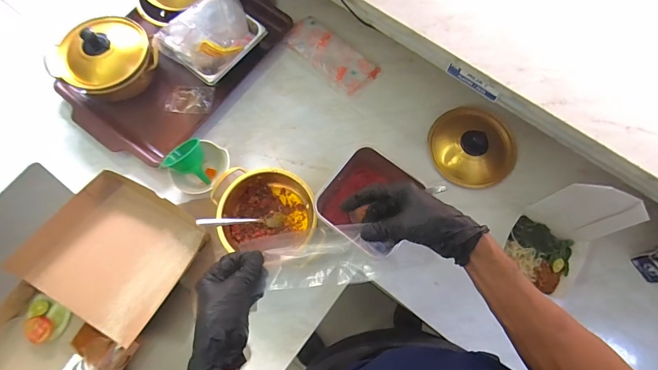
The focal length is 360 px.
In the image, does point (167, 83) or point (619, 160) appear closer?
point (619, 160)

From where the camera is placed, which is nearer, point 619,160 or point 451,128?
point 619,160

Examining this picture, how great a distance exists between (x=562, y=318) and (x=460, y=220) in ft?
0.43

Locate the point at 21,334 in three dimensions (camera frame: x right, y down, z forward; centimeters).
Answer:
(-54.3, 26.4, 64.2)

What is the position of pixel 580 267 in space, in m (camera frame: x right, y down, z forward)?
(0.470, 0.153, 0.652)

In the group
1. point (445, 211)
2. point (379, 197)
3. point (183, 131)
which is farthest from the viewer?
point (183, 131)

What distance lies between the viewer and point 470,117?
29.00 inches

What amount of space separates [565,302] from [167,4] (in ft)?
3.29

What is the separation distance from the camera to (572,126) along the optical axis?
51.1 cm

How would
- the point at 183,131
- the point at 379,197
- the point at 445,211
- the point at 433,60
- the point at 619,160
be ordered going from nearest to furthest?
the point at 445,211 → the point at 379,197 → the point at 619,160 → the point at 433,60 → the point at 183,131

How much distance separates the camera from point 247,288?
0.44 metres

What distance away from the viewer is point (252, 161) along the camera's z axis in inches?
29.03

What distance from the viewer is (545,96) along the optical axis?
0.53 metres

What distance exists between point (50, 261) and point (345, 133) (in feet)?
1.93

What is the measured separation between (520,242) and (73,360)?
82.1 centimetres

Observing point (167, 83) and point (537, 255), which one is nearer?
point (537, 255)

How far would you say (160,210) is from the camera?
26.95 inches

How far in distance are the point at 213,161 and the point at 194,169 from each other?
0.165ft

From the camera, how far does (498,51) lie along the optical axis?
21.47 inches

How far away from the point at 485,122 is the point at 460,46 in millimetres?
229

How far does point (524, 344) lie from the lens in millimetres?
352

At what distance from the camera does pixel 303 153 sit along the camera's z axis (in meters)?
0.74

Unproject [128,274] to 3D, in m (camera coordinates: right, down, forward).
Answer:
(-0.363, 0.162, 0.655)
